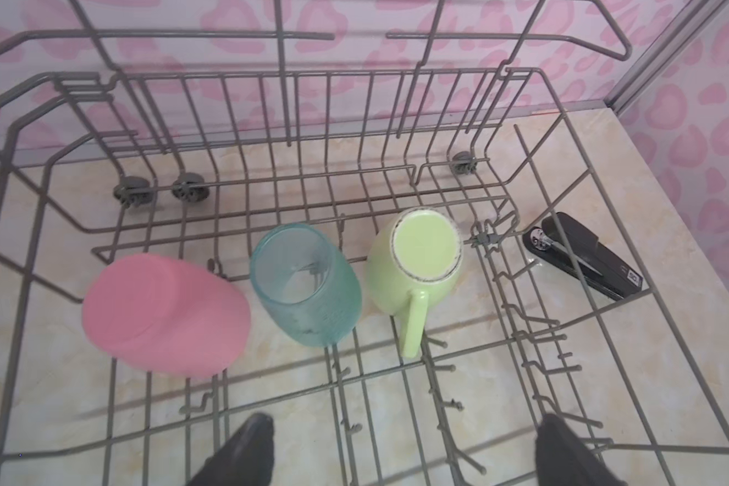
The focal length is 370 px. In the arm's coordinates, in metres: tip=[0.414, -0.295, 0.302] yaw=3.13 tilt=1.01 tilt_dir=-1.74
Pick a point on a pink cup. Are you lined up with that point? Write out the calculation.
Pink cup: at (166, 314)
Spot straight below the gripper: (323, 452)
Error right in the image ≈ -0.114 m
Error up in the image ≈ 0.071 m
Image right, in the arm's axes = (cos(yaw), sin(yaw)) = (cos(3.13), sin(3.13)) = (-1.000, 0.012)
Image up, in the arm's axes = (-sin(yaw), cos(yaw)) = (-0.012, -1.000)
Move = error right × image right + error up × image up = -0.114 × (-1.000, 0.012) + 0.071 × (-0.012, -1.000) = (0.113, -0.072) m
Goal = tip + move = (0.414, -0.295) + (0.113, -0.072) = (0.527, -0.367) m
Distance to move = √(0.113² + (-0.072)²) = 0.134 m
Lined up (within 0.02 m)? 0.134 ≥ 0.02, so no
